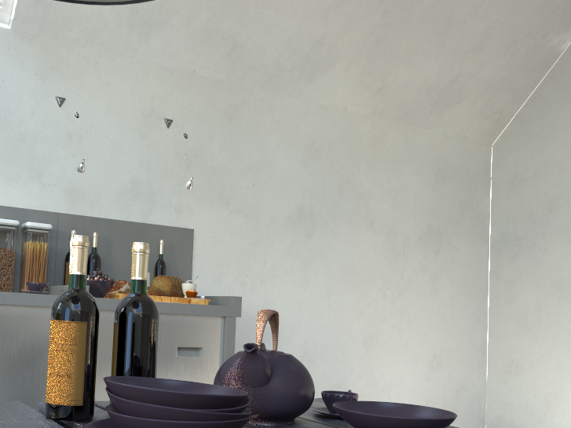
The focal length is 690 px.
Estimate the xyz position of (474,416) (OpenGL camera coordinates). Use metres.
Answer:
(1.32, -1.44, -4.92)

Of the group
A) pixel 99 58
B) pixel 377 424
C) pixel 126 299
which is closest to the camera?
pixel 377 424

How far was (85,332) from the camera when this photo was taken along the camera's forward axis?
48.0 inches

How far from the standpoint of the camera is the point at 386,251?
4610 millimetres

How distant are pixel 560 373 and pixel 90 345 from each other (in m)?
4.04

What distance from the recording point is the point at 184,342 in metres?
3.13

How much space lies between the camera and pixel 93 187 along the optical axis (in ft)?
11.6

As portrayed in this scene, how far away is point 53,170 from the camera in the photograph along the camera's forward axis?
11.2 feet

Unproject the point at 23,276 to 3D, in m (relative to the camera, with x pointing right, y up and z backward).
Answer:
(-1.25, -0.30, -3.16)

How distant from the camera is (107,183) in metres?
3.57

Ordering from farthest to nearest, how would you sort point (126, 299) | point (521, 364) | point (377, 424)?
point (521, 364)
point (126, 299)
point (377, 424)

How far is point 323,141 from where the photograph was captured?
4405 mm

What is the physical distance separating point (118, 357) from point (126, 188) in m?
2.43

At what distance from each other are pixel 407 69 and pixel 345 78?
418 mm

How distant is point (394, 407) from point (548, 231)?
3.72 m

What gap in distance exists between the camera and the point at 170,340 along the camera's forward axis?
10.1ft

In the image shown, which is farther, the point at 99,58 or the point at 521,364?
the point at 521,364

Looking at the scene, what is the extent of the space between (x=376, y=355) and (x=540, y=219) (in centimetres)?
148

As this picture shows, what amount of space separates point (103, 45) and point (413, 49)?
191cm

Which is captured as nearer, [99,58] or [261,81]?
[99,58]

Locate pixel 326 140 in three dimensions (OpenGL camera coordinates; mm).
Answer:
(256, 453, -4418)

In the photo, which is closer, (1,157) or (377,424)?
(377,424)

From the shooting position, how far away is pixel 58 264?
3361 mm
